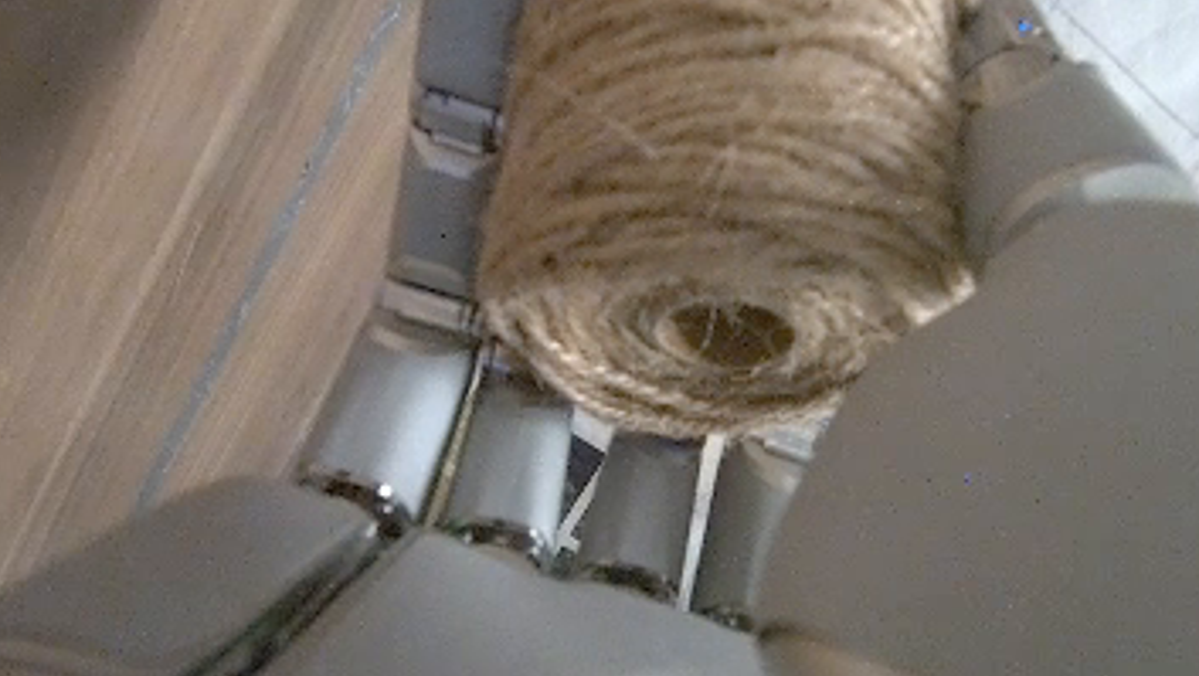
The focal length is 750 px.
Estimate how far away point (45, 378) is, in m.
0.229
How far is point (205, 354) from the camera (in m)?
0.331
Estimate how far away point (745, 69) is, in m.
0.086
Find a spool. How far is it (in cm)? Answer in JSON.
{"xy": [731, 90], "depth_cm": 8.6}
